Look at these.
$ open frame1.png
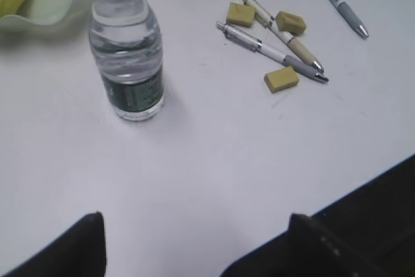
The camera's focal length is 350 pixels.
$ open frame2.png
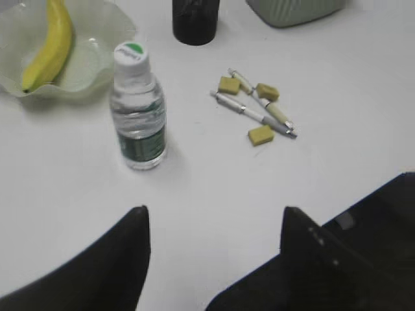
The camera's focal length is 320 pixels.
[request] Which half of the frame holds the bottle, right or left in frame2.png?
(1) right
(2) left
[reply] 2
